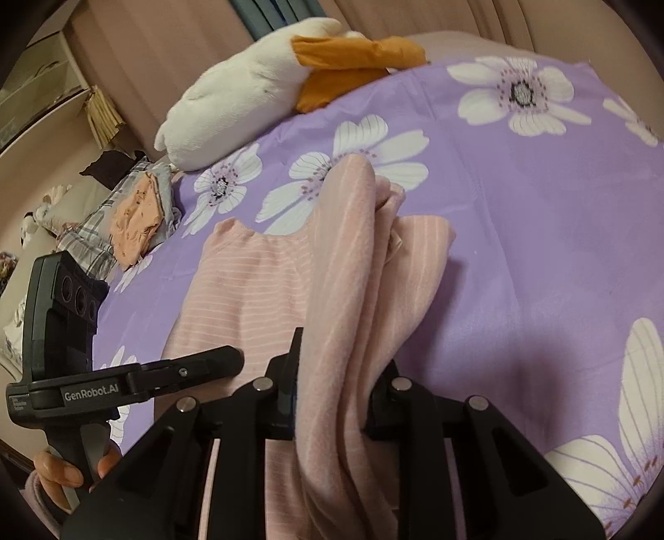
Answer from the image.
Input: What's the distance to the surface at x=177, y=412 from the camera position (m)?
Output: 0.060 meters
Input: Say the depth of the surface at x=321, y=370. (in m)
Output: 0.067 meters
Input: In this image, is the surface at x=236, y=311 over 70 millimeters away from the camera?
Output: yes
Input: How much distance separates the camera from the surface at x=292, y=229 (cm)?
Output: 27.6 centimeters
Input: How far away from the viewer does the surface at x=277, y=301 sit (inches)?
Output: 6.3 inches
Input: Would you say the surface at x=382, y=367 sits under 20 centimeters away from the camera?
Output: yes
